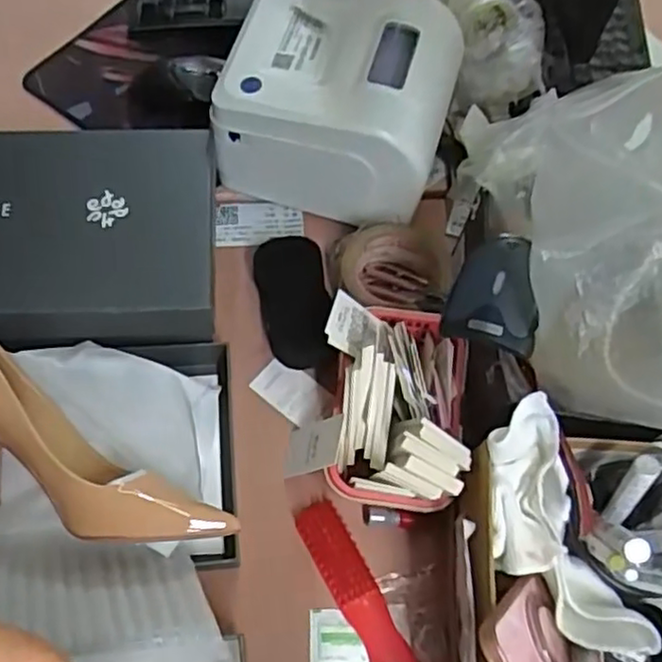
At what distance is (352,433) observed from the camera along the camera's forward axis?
20.25 inches

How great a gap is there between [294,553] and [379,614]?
78mm

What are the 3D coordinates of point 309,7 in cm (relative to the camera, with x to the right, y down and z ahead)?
(-2.1, -27.9, 61.3)

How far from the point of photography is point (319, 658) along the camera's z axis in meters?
0.482

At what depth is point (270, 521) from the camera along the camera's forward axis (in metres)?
0.525

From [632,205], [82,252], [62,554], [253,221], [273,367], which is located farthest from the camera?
[253,221]

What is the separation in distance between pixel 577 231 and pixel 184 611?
0.329 meters

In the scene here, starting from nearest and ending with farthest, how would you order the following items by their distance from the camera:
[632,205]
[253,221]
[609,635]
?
[632,205], [609,635], [253,221]

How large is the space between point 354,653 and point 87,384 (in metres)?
0.285

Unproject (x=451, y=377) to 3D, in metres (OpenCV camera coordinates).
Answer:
(0.094, 0.039, 0.544)

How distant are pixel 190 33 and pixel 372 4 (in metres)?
0.214

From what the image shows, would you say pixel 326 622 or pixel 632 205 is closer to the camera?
pixel 632 205

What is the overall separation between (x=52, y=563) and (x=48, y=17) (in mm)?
1248

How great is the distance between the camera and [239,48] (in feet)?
1.987

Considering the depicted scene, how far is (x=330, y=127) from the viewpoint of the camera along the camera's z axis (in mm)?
558

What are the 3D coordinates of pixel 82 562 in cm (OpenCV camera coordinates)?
(-17.9, 16.7, 45.8)

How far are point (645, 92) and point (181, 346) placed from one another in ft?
1.205

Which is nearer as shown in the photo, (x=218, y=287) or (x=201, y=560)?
(x=201, y=560)

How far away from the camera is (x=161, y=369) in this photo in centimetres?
49.2

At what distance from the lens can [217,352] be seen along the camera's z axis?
1.868 ft

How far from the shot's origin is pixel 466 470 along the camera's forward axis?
0.473m

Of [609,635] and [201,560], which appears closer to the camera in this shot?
[609,635]

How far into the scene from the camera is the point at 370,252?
0.629 metres
